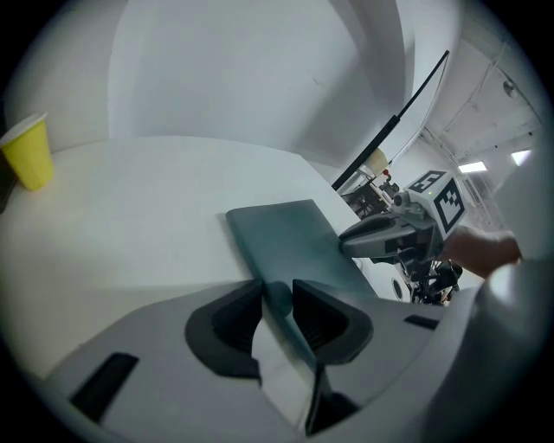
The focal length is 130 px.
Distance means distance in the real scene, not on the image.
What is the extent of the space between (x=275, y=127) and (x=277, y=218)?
474mm

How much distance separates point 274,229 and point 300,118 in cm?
56.0

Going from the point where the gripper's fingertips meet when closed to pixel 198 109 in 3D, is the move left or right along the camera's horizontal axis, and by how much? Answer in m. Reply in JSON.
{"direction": "left", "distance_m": 0.219}

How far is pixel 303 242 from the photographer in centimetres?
14.9

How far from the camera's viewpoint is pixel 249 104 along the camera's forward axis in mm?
324

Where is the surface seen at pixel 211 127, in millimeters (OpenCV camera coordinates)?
(-199, -284, 326)

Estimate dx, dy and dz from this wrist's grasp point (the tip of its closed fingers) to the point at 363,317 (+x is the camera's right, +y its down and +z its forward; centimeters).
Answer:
(3.3, -0.7, -6.4)

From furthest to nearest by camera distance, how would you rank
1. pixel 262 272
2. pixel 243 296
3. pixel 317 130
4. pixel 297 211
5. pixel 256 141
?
pixel 317 130
pixel 256 141
pixel 297 211
pixel 262 272
pixel 243 296

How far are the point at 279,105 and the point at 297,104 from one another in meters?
0.084

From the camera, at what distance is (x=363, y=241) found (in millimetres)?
156

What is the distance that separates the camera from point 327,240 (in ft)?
0.574

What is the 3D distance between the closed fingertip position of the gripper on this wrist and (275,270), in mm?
14

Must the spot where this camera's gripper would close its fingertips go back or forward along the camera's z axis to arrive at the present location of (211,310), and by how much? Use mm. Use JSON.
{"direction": "back", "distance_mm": 56}

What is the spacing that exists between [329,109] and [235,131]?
0.458 metres

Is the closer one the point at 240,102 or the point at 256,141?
the point at 240,102

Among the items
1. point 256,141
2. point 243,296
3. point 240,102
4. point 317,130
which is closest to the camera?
point 243,296

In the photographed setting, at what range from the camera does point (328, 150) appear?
0.763 meters

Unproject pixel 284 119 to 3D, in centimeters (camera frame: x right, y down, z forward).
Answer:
(2.9, -39.6, 43.9)

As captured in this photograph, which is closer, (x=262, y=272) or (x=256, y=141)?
(x=262, y=272)

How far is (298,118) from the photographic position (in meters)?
0.459

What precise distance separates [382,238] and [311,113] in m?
0.584

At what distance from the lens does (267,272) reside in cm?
11.5

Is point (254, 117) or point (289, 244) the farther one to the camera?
point (254, 117)

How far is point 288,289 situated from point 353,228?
155 millimetres

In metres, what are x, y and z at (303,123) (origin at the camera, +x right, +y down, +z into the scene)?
(0.117, -0.431, 0.495)

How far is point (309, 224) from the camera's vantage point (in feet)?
0.550

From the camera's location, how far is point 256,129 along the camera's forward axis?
419mm
